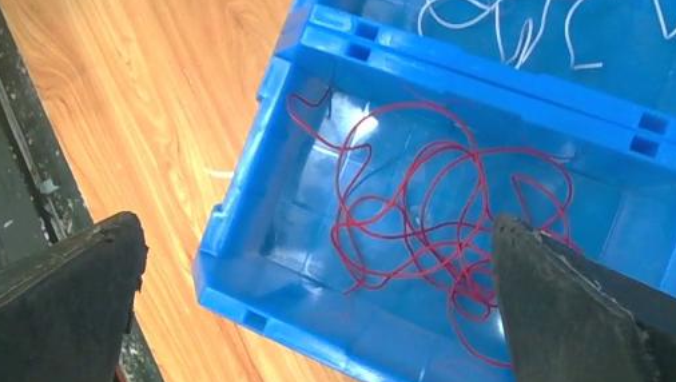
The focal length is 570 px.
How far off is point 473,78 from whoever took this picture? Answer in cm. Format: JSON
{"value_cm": 26.4}
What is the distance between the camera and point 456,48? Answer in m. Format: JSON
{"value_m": 0.266}
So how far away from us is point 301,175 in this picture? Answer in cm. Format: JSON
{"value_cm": 39.2}
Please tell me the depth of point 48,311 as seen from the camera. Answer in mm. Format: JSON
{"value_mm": 101}
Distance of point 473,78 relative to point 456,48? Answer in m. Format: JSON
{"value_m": 0.016}
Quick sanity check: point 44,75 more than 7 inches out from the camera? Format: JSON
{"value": true}
